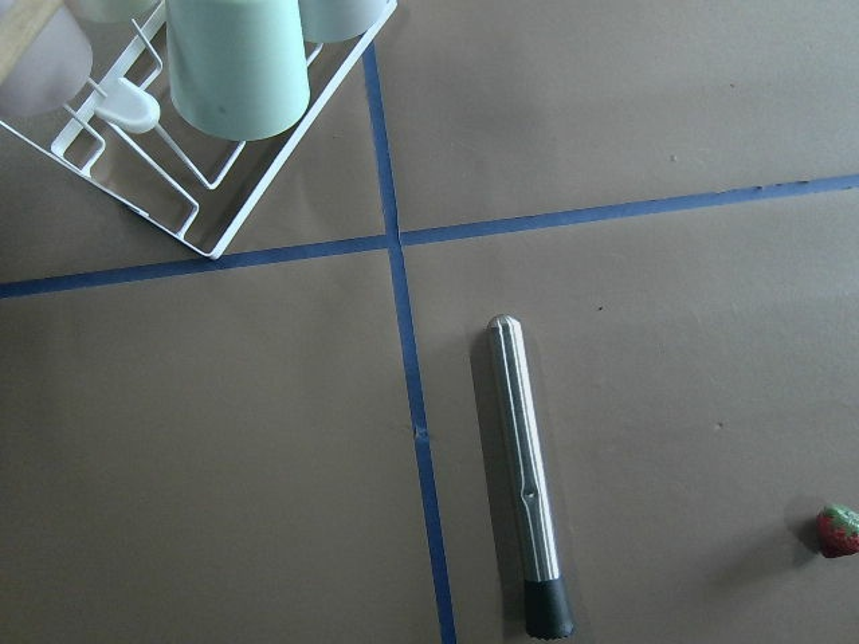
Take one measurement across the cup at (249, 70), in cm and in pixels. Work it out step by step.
Real size ≈ 6.9 cm
Edge pixels: (169, 70), (306, 70)
Size in pixels = 306 - 169 = 137 px
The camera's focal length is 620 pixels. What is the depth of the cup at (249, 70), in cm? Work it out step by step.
Distance from the camera = focal length · real size / size in pixels = 620 · 6.9 / 137 = 31.2 cm
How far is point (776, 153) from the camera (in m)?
0.45
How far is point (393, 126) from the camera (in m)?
0.44
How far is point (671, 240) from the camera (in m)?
0.44
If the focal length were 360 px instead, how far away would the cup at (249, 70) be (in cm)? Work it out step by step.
Distance from the camera = focal length · real size / size in pixels = 360 · 6.9 / 137 = 18.1 cm
